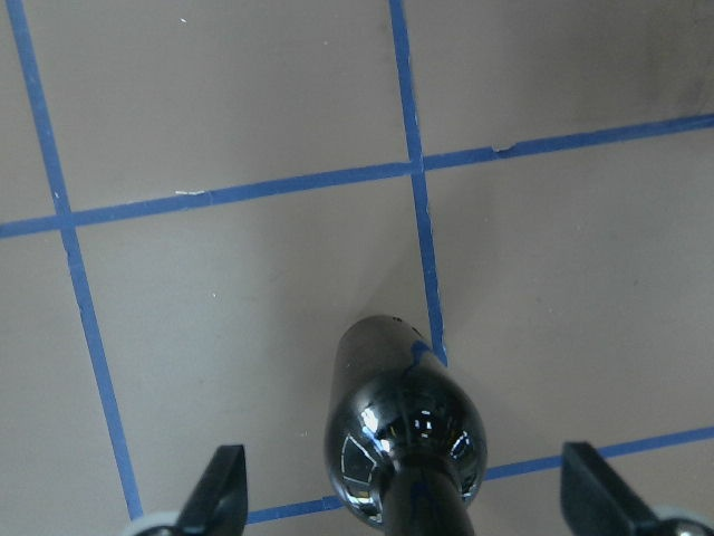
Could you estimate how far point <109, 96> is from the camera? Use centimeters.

33.8

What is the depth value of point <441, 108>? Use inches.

13.9

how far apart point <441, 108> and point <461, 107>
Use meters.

0.014

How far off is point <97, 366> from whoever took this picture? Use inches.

14.4

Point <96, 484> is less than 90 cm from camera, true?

Yes

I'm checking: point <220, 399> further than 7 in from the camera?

Yes

